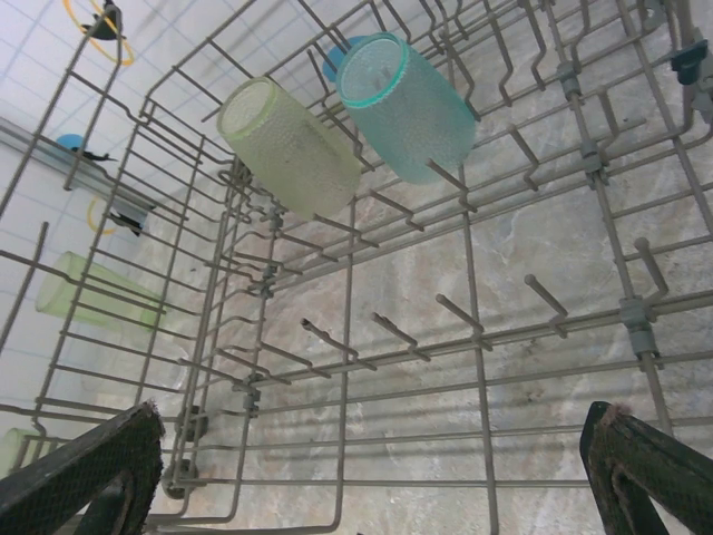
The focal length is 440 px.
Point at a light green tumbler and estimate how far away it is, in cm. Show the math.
Position in the image: (289, 146)
Opposite edges: (229, 97), (348, 202)
Span in the image = sqrt((348 - 229)^2 + (202 - 97)^2) = 159 px
Physical span: about 12.9 cm
Depth = focal length * physical span / span in the image = 440 * 12.9 / 159 = 35.7 cm
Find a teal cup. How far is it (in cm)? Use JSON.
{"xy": [407, 106], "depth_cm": 28.2}
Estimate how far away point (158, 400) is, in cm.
54.6
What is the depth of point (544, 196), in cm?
32.4
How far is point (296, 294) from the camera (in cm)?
45.8
